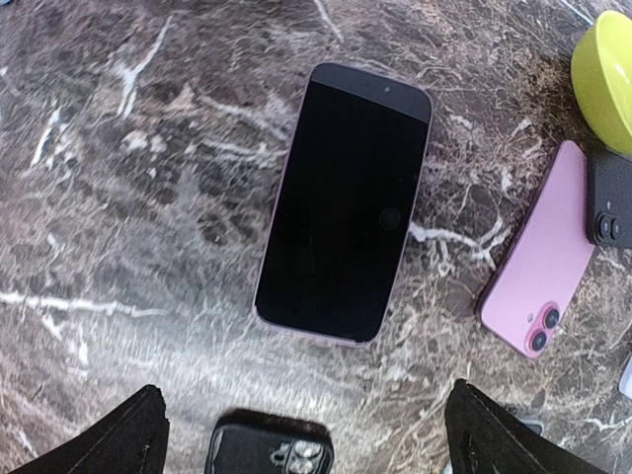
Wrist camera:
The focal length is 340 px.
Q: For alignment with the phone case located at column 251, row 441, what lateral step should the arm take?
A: 3.4 centimeters left, more or less.
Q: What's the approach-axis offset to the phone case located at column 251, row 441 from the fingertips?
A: Approximately 4.6 centimeters.
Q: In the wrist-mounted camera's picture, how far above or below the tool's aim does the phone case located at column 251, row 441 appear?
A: A correction of 10.3 centimeters down.
